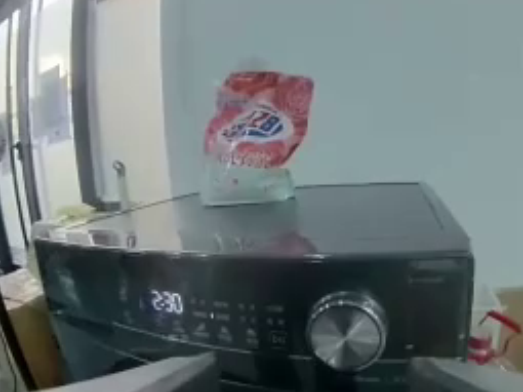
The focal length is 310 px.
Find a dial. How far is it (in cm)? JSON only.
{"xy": [349, 329], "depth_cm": 23.7}
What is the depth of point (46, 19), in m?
1.747
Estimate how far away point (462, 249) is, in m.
0.238
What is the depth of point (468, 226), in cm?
95.1
